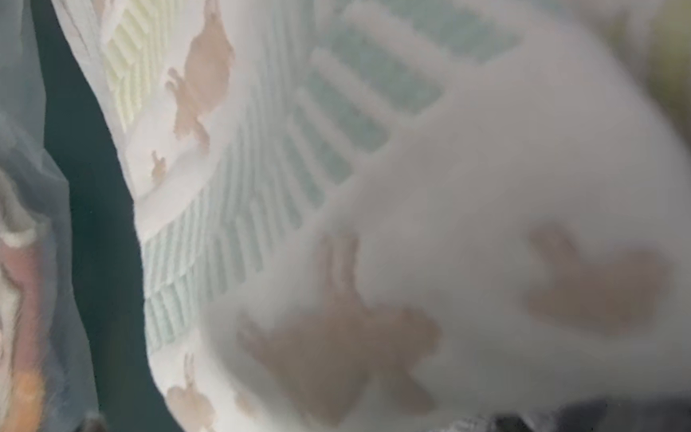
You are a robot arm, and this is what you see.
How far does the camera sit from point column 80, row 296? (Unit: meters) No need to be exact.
About 0.24 m.
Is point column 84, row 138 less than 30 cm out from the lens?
Yes.
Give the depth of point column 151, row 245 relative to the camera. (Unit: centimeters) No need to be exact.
About 15 cm.
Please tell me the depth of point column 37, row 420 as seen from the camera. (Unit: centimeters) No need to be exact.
About 25 cm.
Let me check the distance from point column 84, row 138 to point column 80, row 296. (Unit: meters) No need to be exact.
About 0.08 m.
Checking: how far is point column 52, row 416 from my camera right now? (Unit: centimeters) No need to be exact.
About 25 cm.
